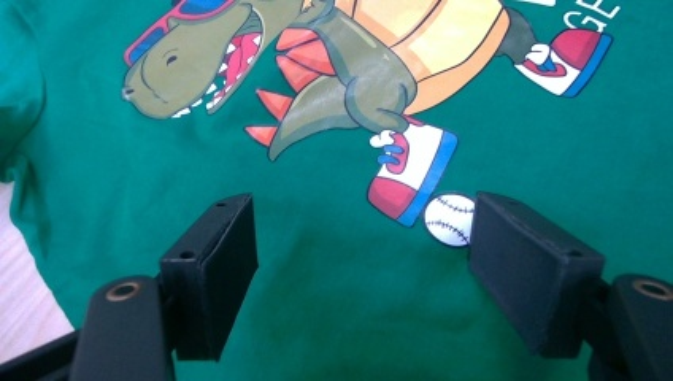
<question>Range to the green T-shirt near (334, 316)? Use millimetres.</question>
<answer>90</answer>
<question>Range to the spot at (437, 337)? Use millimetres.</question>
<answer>84</answer>
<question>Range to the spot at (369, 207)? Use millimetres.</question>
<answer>101</answer>
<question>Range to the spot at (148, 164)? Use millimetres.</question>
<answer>133</answer>
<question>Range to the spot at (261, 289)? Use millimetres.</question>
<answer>97</answer>
